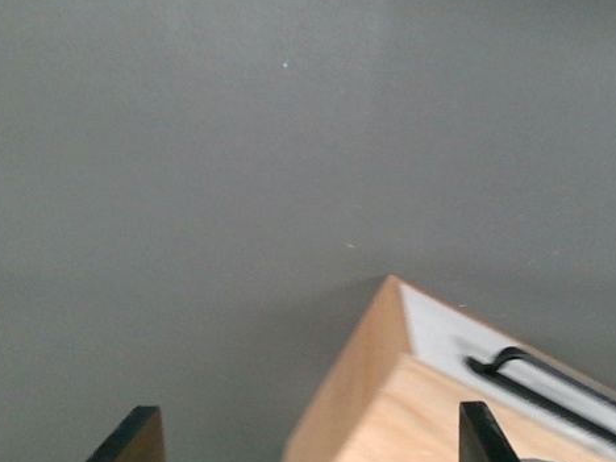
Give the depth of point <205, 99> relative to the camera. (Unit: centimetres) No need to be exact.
Somewhere near 56cm.

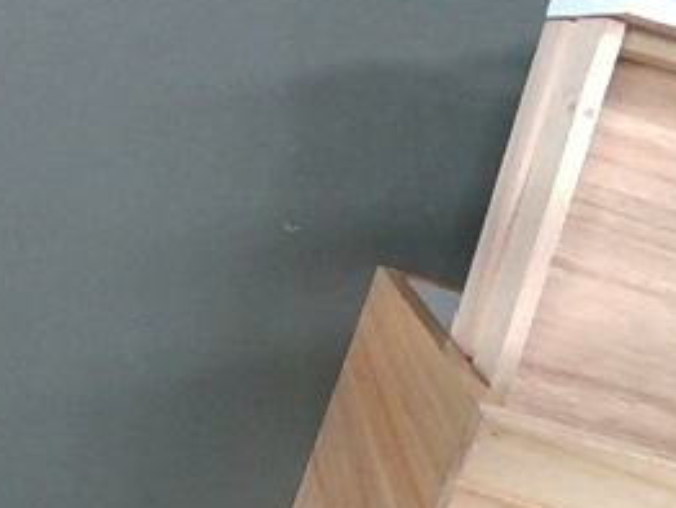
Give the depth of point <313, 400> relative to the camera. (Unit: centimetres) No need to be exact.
Somewhere near 61cm.

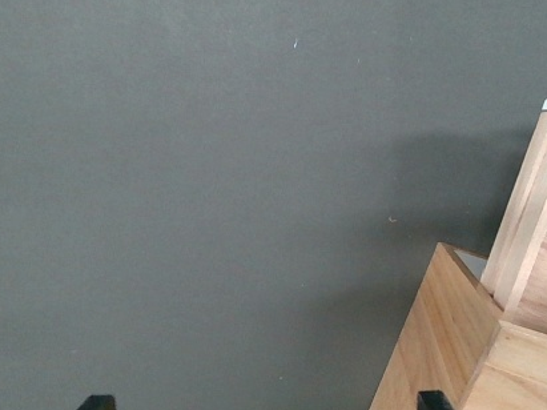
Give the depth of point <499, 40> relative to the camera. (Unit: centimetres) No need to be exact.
Somewhere near 50cm.

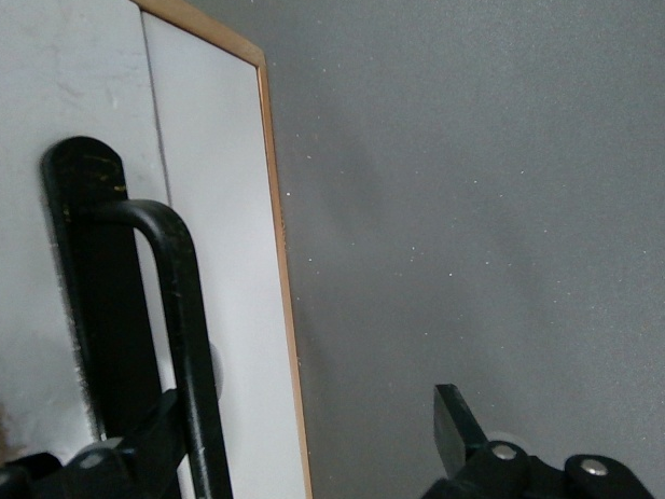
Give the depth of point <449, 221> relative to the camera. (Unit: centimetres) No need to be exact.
Somewhere near 26cm.

